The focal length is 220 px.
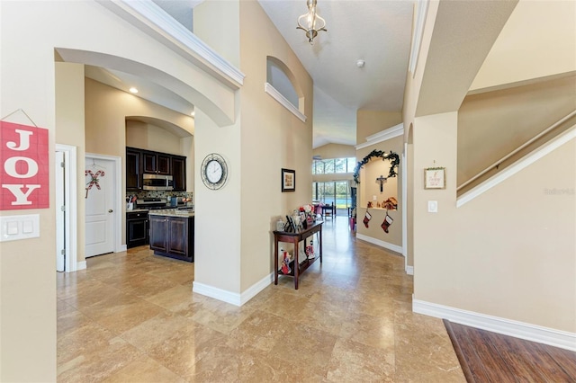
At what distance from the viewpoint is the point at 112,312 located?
2502 mm

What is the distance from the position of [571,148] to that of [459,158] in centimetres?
141

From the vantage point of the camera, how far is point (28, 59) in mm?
1153

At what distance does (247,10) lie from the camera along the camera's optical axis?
2.79 meters

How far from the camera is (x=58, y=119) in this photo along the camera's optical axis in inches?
142

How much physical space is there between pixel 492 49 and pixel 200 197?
149 inches

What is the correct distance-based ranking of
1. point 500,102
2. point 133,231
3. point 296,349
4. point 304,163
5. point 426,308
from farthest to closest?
point 133,231, point 304,163, point 500,102, point 426,308, point 296,349

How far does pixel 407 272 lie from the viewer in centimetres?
371

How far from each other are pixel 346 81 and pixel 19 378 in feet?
17.9

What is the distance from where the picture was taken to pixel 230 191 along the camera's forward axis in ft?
9.00

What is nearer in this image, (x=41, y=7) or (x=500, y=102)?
(x=41, y=7)

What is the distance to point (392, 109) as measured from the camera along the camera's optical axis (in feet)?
19.6

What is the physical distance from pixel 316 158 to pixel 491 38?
9391mm

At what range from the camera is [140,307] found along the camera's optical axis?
8.62ft

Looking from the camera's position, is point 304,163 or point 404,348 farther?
point 304,163

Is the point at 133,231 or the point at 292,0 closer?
the point at 292,0

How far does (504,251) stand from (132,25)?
380cm

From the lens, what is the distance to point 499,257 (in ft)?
7.26

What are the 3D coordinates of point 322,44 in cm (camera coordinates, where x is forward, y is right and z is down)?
(358, 56, -237)

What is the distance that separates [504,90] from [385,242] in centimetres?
355

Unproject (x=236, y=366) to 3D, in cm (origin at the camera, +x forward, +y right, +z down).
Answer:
(175, -41, 138)

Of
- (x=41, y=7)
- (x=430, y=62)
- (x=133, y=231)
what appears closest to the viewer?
(x=41, y=7)

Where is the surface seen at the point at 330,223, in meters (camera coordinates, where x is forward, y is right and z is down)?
(9.49, 1.82, 1.36)
